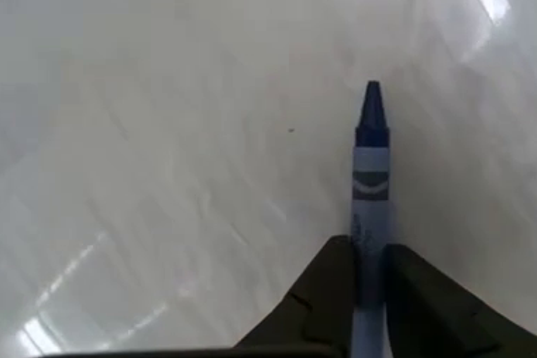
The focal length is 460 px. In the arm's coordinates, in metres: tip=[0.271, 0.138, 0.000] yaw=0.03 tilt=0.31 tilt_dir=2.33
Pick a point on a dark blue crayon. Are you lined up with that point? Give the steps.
Dark blue crayon: pixel (368, 169)
Going straight down, the gripper lands at: (376, 262)
Error right in the picture ≈ 0.000 m
Error up in the picture ≈ 0.023 m
Picture right, in the arm's axes = (cos(yaw), sin(yaw)) = (cos(0.03), sin(0.03)) = (1.000, 0.030)
Picture up, in the arm's axes = (-sin(yaw), cos(yaw)) = (-0.030, 1.000)
Move = error right × picture right + error up × picture up = 0.000 × (1.000, 0.030) + 0.023 × (-0.030, 1.000) = (-0.001, 0.023) m
Target = tip + move = (0.271, 0.138) + (-0.001, 0.023) = (0.270, 0.161) m
Distance to move = √((-0.001)² + 0.023²) = 0.023 m
Lined up (within 0.02 m)? 0.023 ≥ 0.02, so no
